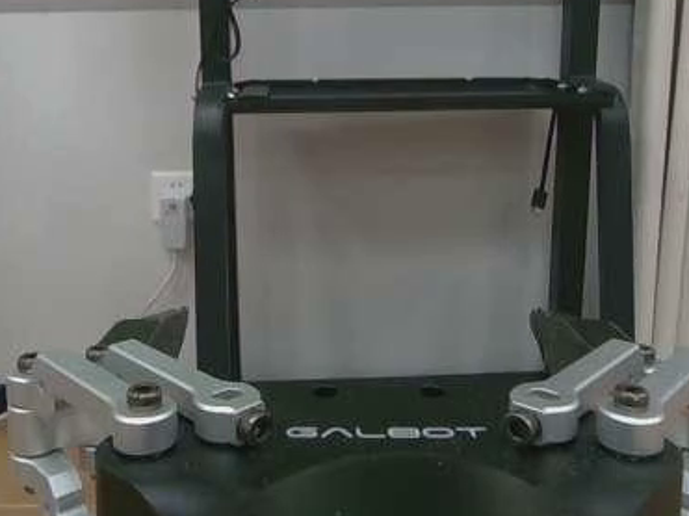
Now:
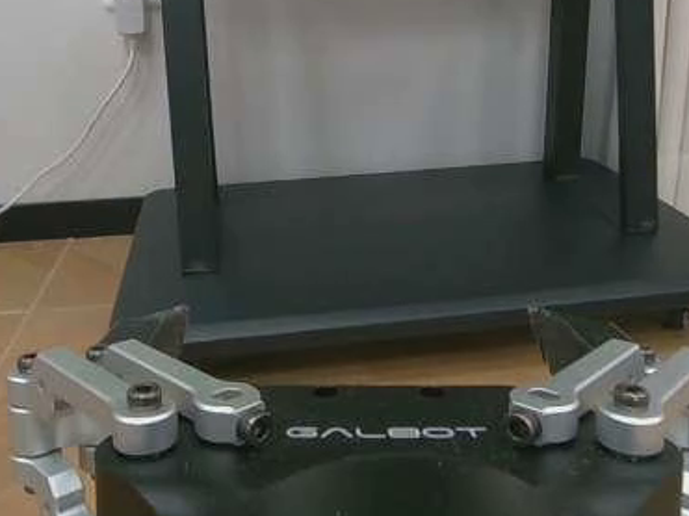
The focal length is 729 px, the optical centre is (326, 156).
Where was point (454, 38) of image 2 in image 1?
[463, 258]
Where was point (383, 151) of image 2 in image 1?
[396, 355]
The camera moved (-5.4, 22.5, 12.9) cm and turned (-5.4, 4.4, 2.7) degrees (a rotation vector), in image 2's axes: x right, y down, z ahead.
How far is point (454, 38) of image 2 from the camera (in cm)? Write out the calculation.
Same point in image 1: (463, 258)
Lens distortion: small
Without the rotation = (463, 258) rotated by (5.4, -4.4, -2.7) degrees = (408, 183)
Parallax in y = 183 - 38 = 145 px
Pixels from centre = 183 - 156 = 27 px
Depth = (focal length * move down - pixels from centre * move ahead) / parallax = (729 * 22.5 - 27 * 12.9) / 145 = (16402.5 - 348.3) / 145 = 16054.2 / 145 = 110.7 cm
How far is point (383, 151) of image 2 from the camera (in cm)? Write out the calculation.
Same point in image 1: (396, 355)
Lens distortion: small
Without the rotation = (396, 355) rotated by (5.4, -4.4, -2.7) degrees = (346, 280)
Parallax in y = 280 - 151 = 129 px
Pixels from centre = 280 - 156 = 124 px
Depth = (focal length * move down - pixels from centre * move ahead) / parallax = (729 * 22.5 - 124 * 12.9) / 129 = (16402.5 - 1599.6) / 129 = 14802.9 / 129 = 114.8 cm
